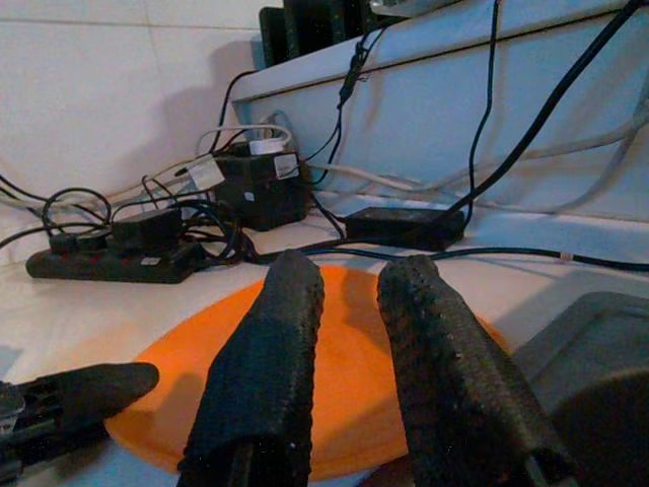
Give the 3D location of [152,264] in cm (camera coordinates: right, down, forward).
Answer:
(-19.3, 2.8, 44.9)

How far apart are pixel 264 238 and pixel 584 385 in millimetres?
417

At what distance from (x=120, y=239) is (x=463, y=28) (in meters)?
0.41

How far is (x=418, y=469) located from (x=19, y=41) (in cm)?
72.2

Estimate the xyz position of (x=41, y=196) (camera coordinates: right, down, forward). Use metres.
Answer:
(-0.424, -0.064, 0.594)

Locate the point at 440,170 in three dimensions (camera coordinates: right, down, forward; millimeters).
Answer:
(127, -75, 439)

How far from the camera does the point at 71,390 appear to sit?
0.21 m

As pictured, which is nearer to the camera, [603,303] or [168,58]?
[603,303]

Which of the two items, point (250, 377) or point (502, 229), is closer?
point (250, 377)

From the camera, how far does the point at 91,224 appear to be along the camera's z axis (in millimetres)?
578

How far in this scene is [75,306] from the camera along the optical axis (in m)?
0.41

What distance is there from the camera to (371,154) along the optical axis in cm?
53.0

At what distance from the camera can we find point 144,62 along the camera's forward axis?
0.65m

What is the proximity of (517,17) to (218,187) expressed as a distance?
448 millimetres

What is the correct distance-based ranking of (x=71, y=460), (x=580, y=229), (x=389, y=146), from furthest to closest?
(x=389, y=146)
(x=580, y=229)
(x=71, y=460)

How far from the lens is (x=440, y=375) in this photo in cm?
6.4

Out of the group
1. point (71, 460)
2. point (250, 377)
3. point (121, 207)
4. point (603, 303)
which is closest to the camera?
point (250, 377)

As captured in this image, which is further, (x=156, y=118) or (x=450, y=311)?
(x=156, y=118)

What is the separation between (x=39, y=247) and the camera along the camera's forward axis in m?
0.61

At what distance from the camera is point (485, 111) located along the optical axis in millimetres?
382

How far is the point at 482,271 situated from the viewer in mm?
359

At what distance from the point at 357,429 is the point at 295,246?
337mm

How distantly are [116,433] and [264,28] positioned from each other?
68.0cm
